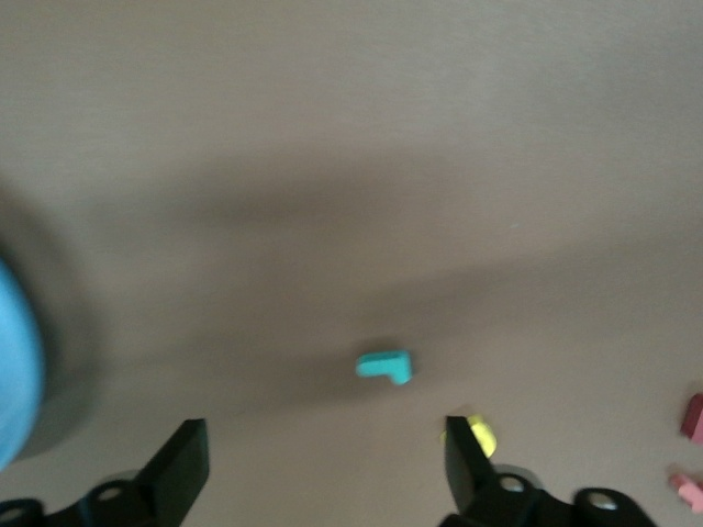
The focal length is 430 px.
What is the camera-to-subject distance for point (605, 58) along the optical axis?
6.96 inches

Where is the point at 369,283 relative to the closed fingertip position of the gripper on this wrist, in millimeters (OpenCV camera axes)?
(18, -55, 48)

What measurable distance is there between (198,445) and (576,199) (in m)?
0.188

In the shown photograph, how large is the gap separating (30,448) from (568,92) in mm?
343

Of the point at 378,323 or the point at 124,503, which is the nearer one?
the point at 124,503

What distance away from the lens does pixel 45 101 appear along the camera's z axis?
0.185 metres

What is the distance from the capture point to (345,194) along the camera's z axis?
0.648 ft

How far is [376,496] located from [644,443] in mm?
159

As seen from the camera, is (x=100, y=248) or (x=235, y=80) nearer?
(x=235, y=80)

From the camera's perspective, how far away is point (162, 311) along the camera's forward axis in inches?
8.60

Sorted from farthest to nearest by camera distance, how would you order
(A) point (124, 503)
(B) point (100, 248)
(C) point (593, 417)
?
(C) point (593, 417)
(B) point (100, 248)
(A) point (124, 503)

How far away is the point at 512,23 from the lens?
173 mm

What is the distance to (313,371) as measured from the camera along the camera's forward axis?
0.753 ft

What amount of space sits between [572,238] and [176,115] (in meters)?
0.191

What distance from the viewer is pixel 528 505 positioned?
0.098m

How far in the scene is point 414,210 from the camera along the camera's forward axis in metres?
0.199

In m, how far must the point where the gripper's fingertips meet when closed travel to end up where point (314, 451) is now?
0.096

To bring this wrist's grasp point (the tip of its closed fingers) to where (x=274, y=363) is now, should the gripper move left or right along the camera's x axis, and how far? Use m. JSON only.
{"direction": "left", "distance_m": 0.033}

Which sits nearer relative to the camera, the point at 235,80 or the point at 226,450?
the point at 235,80

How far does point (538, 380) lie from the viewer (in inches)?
9.05

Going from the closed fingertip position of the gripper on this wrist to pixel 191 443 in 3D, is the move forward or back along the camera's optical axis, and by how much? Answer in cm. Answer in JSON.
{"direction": "back", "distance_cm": 2.8}

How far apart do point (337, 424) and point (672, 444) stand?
0.193 m

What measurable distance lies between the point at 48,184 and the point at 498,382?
0.245 meters

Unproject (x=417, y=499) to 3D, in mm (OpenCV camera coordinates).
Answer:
(39, 142, 259)

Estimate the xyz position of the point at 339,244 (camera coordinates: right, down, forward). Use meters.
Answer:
(-0.007, -0.012, 0.206)

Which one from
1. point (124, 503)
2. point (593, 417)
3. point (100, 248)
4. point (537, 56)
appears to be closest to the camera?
point (124, 503)

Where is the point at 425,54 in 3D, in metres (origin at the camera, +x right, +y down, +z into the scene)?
(0.030, -0.090, 0.177)
